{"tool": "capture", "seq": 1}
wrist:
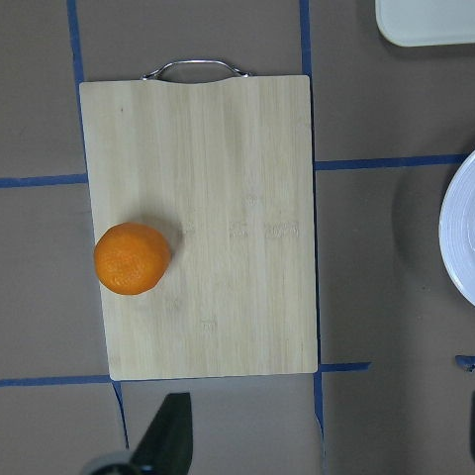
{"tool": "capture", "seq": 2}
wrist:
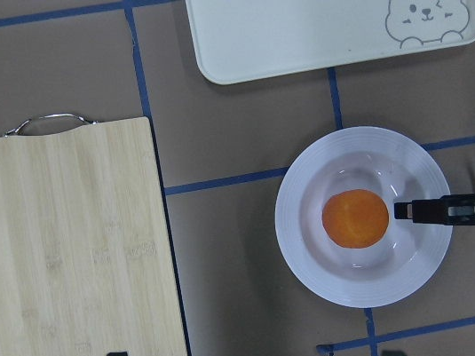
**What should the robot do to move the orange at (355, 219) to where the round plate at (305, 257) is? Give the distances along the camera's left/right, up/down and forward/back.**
left: 4.7 centimeters, then down: 4.8 centimeters, then forward: 4.4 centimeters

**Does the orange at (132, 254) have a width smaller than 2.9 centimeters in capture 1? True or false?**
false

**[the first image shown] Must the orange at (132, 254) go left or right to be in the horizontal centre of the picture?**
right

